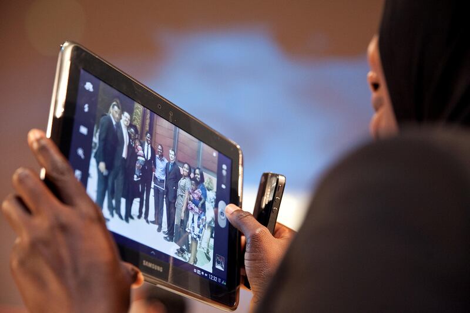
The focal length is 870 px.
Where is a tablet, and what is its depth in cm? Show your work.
Position in the image: (150, 175)
Edge pixels: (63, 44), (237, 302)
Apparent size = sqrt((237 - 63)^2 + (302 - 44)^2) = 311 px
True size ≈ 27.0 cm
Distance = focal length * true size / apparent size = 870 * 27.0 / 311 = 75.5 cm
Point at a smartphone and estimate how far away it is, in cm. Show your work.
Position in the image: (268, 203)
Edge pixels: (247, 288), (275, 174)
Apparent size = sqrt((275 - 247)^2 + (288 - 174)^2) = 117 px
True size ≈ 12.2 cm
Distance = focal length * true size / apparent size = 870 * 12.2 / 117 = 90.7 cm
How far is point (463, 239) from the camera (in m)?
0.477
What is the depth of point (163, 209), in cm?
76.7
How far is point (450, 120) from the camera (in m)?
0.554
